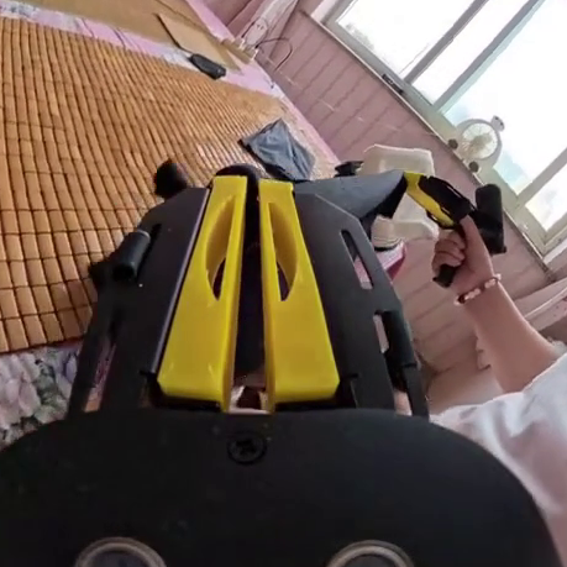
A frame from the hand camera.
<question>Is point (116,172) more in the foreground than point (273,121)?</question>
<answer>yep</answer>
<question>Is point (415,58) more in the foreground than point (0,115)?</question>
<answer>nope</answer>
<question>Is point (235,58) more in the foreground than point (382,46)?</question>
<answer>yep</answer>
